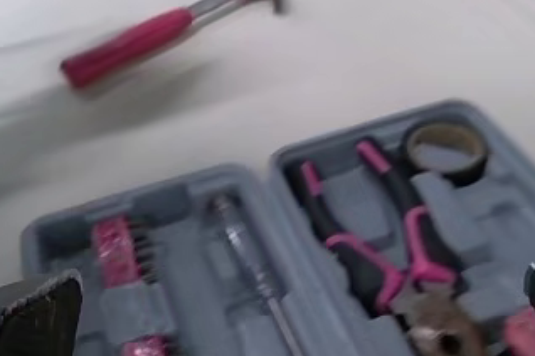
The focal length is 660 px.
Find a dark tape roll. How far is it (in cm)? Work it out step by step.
Pixel: (460, 138)
Edges: (407, 133), (485, 165)
Size in the image = √((485 − 407)² + (165 − 133)²) = 84 px
True size ≈ 4.3 cm
Depth = focal length × true size / size in the image = 660 × 4.3 / 84 = 33.8 cm
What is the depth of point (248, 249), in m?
0.306
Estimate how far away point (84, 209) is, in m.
0.324
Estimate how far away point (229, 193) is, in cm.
33.2
